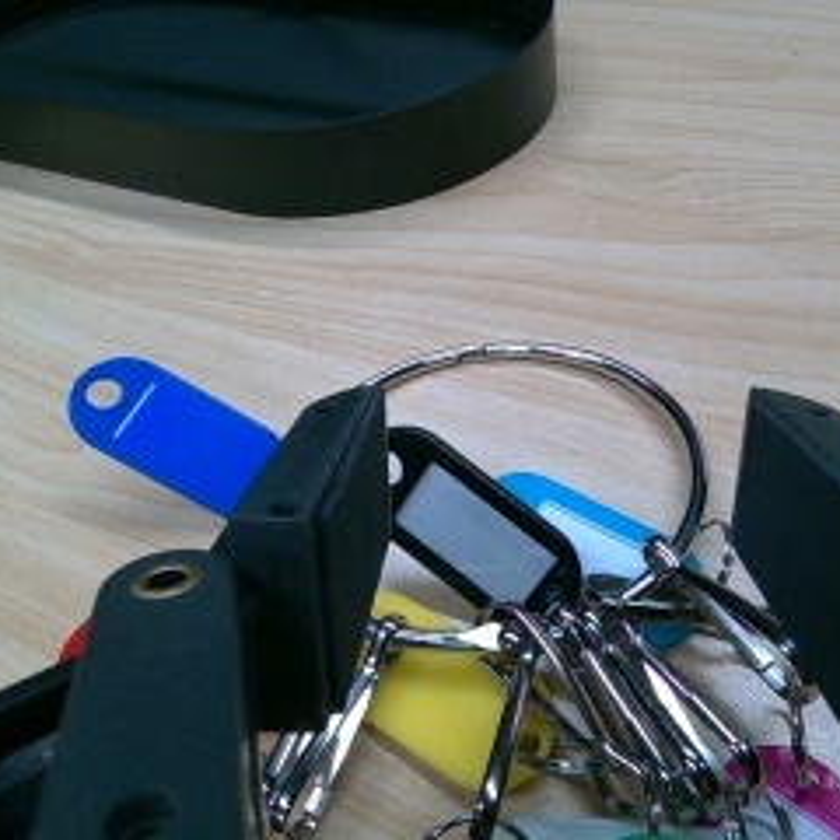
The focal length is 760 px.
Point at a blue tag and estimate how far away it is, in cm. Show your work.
Position in the image: (141, 411)
Opposite edges: (143, 474), (190, 388)
Span in the image = sqrt((190 - 143)^2 + (474 - 388)^2) = 98 px
True span ≈ 2.0 cm
Depth = focal length * true span / span in the image = 760 * 2.0 / 98 = 15.5 cm
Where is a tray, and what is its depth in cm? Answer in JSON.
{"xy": [250, 106], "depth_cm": 28.9}
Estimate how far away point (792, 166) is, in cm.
23.4
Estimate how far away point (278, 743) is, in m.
0.120
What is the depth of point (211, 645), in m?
0.061
